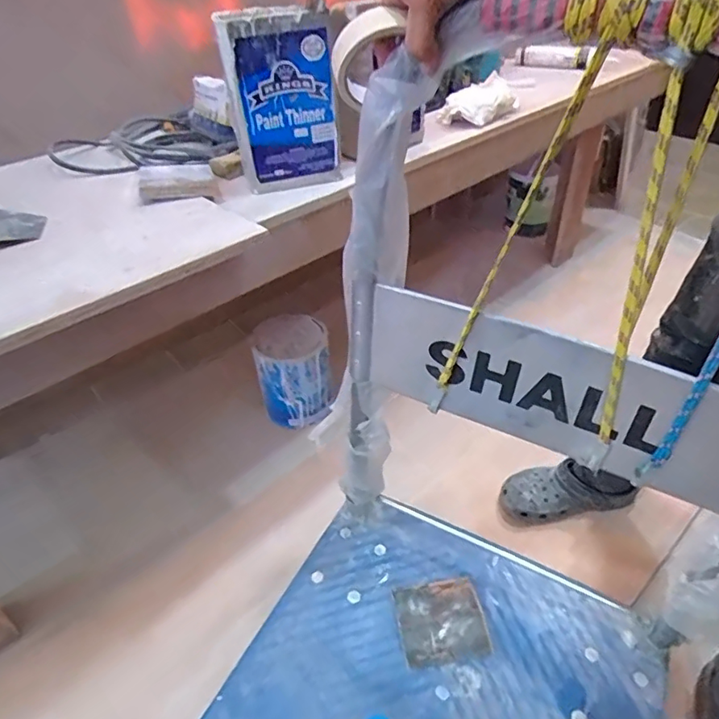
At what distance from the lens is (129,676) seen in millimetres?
819

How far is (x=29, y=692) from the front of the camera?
0.811 m

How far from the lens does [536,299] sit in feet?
5.509

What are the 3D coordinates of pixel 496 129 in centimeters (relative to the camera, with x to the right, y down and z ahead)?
(28.9, -48.6, 111.3)

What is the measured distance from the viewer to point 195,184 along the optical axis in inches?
34.18

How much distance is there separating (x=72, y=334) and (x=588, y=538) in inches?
35.15

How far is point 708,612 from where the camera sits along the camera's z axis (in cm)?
54.9

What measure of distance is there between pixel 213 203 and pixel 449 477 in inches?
26.75

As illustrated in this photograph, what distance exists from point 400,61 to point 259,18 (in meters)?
0.435

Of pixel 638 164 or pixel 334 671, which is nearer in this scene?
pixel 334 671

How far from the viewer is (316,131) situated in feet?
2.837

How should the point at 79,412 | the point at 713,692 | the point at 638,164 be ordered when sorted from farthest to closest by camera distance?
1. the point at 638,164
2. the point at 79,412
3. the point at 713,692

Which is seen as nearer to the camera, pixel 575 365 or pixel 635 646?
pixel 575 365

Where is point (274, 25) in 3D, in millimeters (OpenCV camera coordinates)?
(-124, -489, 774)

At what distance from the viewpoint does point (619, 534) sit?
0.955 meters

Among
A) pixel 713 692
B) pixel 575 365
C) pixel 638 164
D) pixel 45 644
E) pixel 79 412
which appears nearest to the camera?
pixel 575 365

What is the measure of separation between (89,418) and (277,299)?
0.693 metres

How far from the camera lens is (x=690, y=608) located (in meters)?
0.562

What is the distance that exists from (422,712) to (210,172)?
0.874 m

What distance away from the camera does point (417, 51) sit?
0.438 m

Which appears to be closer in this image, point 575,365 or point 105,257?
point 575,365

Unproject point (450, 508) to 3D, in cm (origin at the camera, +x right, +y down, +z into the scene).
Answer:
(17.7, 28.9, 103.1)

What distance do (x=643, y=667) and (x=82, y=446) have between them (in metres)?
1.244
